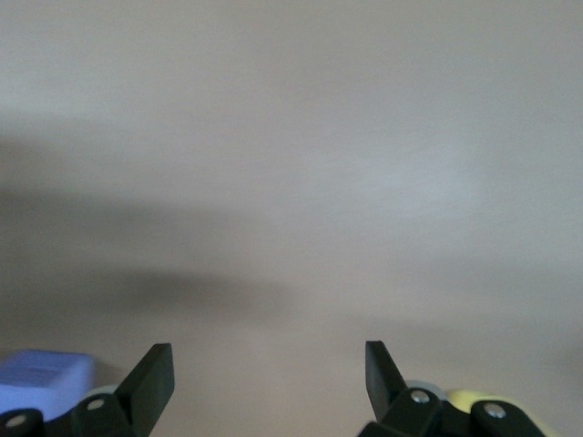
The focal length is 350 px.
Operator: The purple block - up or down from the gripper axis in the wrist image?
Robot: down
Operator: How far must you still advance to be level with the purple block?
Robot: 10.2 centimeters
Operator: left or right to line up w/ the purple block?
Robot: left
